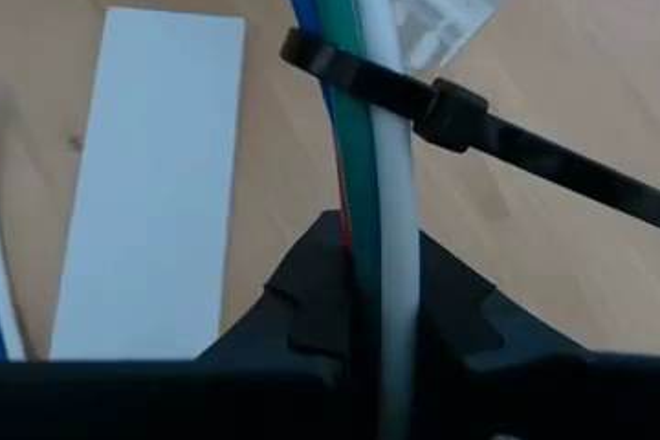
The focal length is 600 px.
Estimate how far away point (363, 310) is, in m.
0.075
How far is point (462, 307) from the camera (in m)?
0.069
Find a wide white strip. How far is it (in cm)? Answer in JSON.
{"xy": [149, 226], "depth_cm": 21.3}
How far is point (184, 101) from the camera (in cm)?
22.9
